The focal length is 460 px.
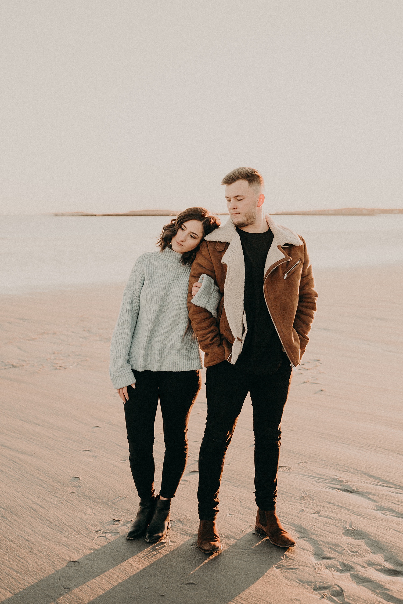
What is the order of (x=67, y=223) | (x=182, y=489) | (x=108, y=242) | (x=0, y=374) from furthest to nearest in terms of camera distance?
(x=67, y=223) → (x=108, y=242) → (x=0, y=374) → (x=182, y=489)

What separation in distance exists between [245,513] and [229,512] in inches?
3.5

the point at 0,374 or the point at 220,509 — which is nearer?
the point at 220,509

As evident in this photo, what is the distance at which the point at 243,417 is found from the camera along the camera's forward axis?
3.76 metres

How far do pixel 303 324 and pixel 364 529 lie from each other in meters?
1.10

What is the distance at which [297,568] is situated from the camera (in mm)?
2104

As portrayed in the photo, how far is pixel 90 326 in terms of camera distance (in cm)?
673

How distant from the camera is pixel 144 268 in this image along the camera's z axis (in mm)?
2314

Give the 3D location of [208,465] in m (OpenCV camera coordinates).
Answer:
(0.04, 0.81, 2.25)

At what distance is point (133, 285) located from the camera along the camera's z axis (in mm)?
2322

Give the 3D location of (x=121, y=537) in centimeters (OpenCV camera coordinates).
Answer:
(-41, 120, 233)

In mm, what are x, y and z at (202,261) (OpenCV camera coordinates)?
(5, -201, 2240)

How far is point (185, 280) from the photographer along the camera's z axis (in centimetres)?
231

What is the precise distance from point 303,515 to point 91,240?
27.2 metres

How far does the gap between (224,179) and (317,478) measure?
74.5 inches

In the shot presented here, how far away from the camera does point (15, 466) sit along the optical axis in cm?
299

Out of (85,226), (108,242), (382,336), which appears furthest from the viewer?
(85,226)

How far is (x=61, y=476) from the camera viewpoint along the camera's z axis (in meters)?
2.89

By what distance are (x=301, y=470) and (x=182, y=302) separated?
1451 mm

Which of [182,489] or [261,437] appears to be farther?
[182,489]

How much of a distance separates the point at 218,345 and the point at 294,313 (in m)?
0.42

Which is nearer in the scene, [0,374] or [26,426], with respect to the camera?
[26,426]

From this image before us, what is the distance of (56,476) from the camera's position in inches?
114
